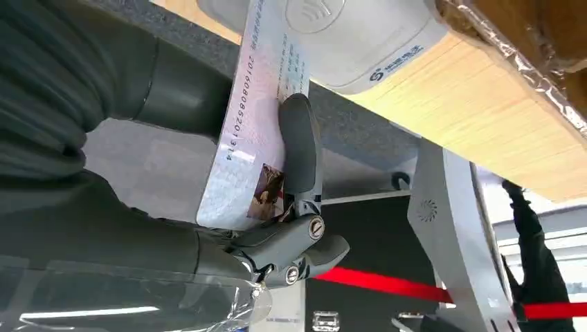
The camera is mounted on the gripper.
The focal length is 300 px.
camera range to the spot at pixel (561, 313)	1112 mm
